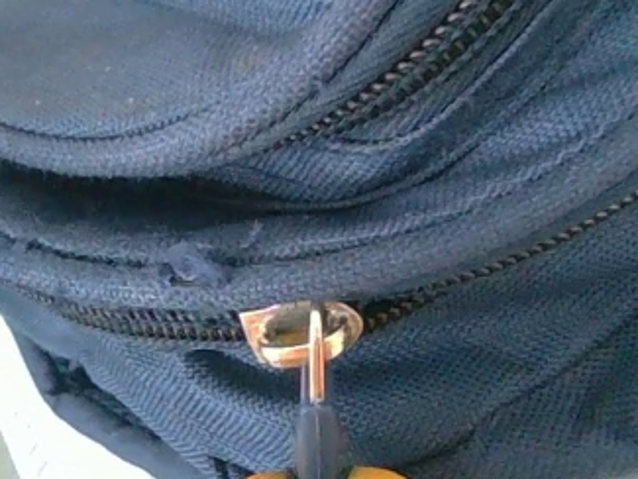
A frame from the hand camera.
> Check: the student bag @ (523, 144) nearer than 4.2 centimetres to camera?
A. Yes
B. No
B
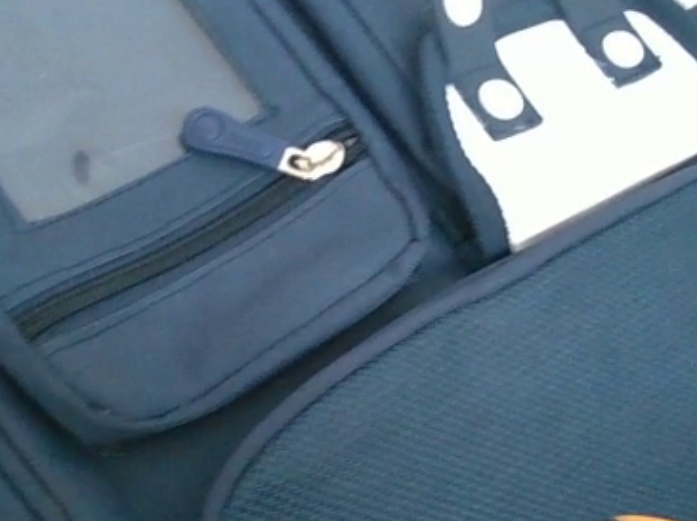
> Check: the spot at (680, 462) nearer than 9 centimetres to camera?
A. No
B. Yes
A
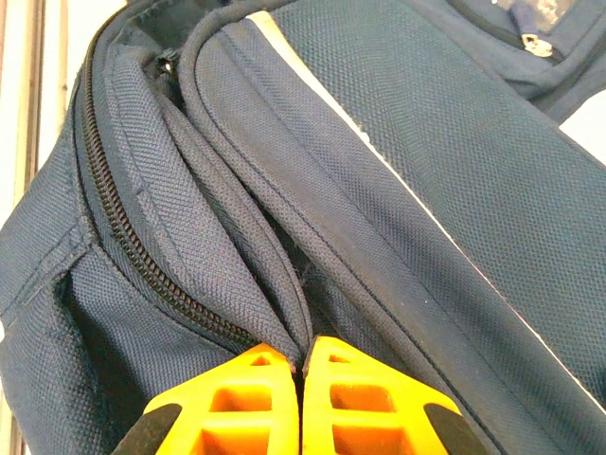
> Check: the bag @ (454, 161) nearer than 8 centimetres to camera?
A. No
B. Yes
A
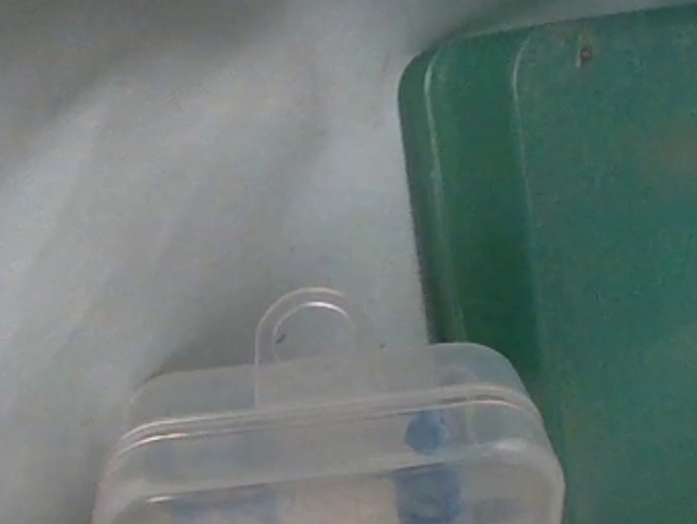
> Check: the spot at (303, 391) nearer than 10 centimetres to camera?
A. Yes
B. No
A
